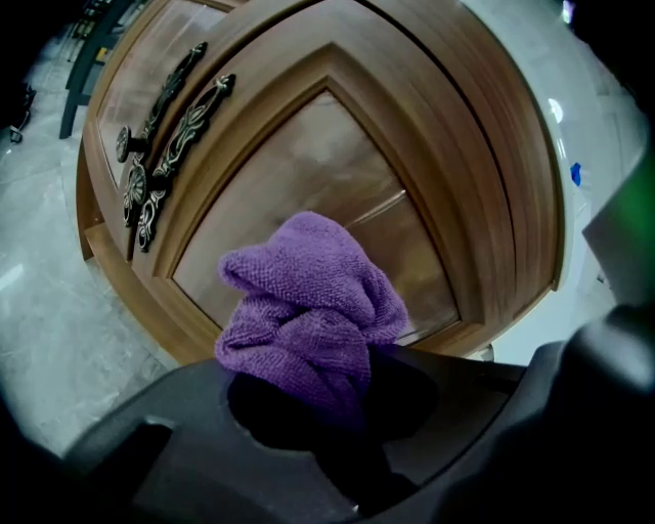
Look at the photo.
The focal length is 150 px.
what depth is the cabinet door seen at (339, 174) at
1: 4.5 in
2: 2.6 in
2
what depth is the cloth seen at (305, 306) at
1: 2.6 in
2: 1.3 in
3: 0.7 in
1
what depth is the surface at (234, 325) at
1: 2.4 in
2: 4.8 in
1
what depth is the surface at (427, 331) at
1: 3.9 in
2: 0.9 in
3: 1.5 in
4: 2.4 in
1
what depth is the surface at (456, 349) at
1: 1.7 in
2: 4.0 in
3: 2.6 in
2
